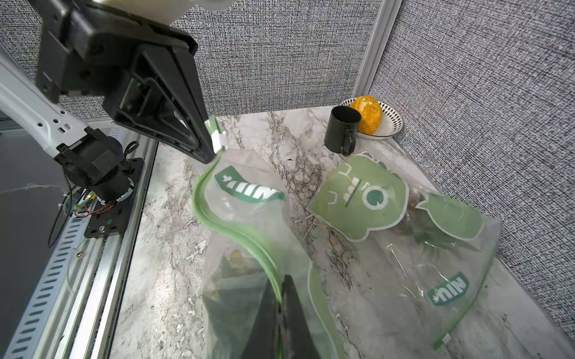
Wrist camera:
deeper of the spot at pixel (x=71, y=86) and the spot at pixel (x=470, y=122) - The spot at pixel (x=470, y=122).
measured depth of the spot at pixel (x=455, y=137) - 50.6 centimeters.
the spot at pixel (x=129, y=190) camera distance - 45.2 centimeters.
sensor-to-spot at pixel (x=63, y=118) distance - 33.9 centimeters.
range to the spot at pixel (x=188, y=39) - 17.8 centimeters.
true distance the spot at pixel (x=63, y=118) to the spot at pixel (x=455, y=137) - 82.6 centimeters.
